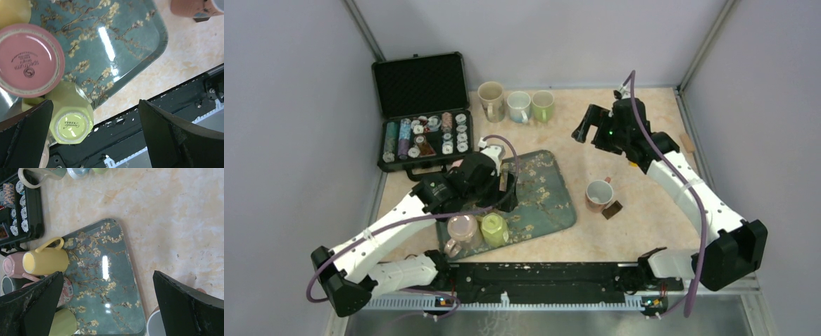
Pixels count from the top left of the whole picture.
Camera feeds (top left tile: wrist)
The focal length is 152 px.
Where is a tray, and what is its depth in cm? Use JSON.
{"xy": [126, 45], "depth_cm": 32.3}
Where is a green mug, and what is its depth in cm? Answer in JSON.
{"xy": [70, 120], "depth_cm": 20.6}
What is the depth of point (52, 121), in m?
0.201
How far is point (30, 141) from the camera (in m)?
0.100
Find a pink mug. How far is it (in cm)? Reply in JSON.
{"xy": [26, 61], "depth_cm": 17.3}
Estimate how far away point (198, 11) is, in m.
0.272
